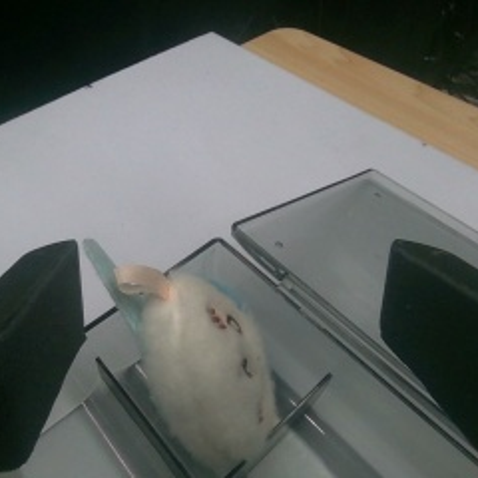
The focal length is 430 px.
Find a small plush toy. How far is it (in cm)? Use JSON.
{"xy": [206, 367], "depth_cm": 12.4}
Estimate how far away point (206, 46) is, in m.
0.366
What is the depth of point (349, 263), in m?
0.181
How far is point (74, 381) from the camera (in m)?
0.178
